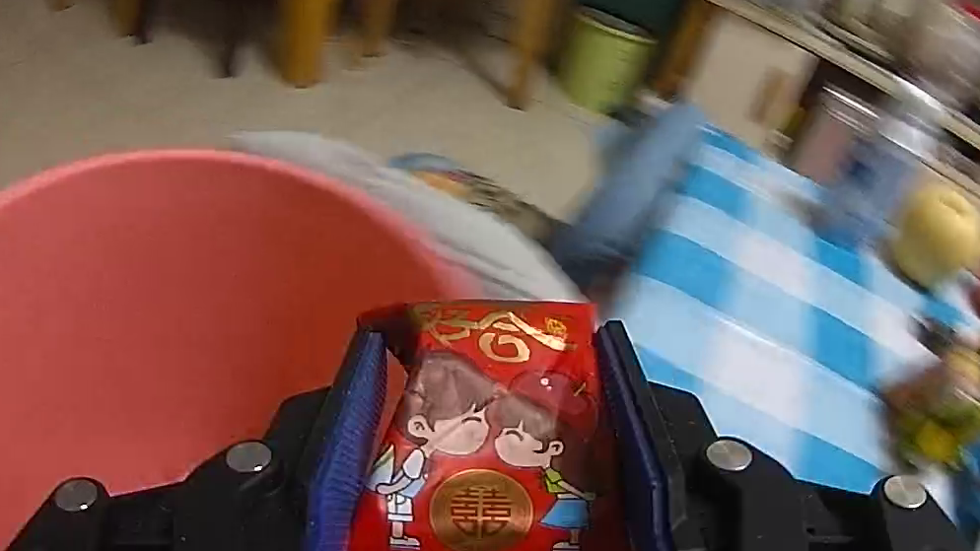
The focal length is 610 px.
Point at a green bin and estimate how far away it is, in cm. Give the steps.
Pixel: (605, 53)
Edge pixels: (565, 46), (638, 79)
Apparent size = sqrt((638 - 565)^2 + (79 - 46)^2) = 80 px
Physical size: about 21.9 cm
Distance = focal length * physical size / apparent size = 610 * 21.9 / 80 = 167.0 cm
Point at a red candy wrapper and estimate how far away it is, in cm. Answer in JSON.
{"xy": [490, 512], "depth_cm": 8.6}
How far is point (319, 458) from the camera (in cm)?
7.7
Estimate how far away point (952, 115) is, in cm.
112.7
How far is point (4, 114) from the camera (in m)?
0.98
